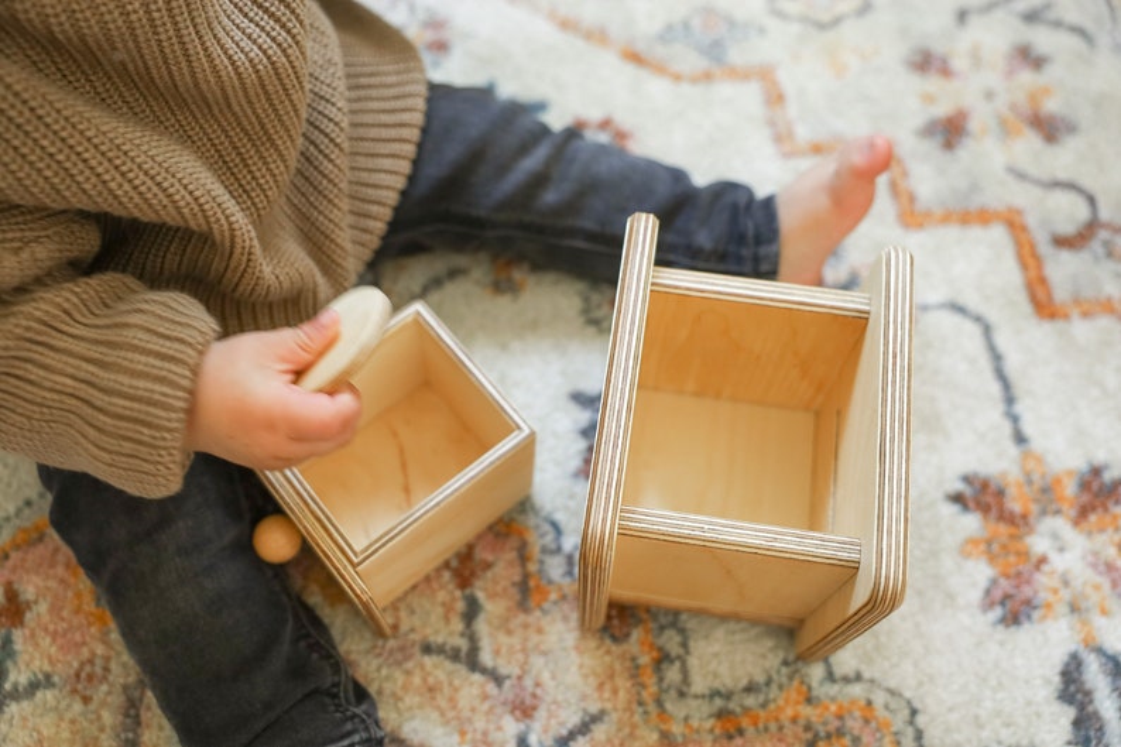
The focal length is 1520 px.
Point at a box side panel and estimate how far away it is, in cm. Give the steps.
Position in the image: (874, 468)
Endpoints: (849, 640), (900, 250)
Apparent size = √((900 - 849)² + (640 - 250)²) = 393 px
Real size ≈ 16.8 cm
Depth = focal length × real size / apparent size = 1520 × 16.8 / 393 = 65.0 cm
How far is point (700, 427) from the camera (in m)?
0.776
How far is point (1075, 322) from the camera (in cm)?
84.4
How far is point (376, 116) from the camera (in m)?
0.766
